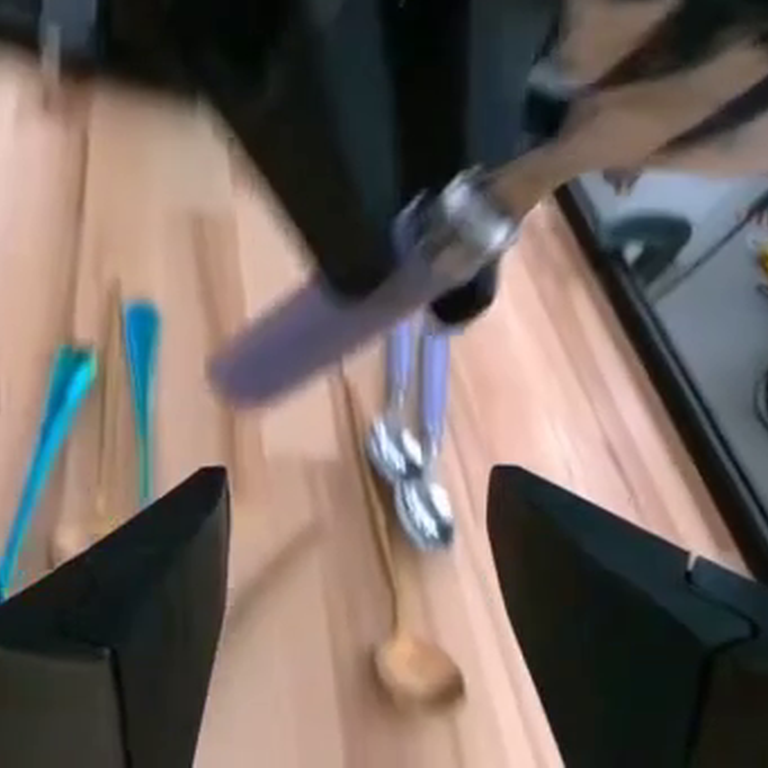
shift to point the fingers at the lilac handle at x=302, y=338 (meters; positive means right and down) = [-0.010, -0.014]
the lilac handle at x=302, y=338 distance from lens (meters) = 0.133
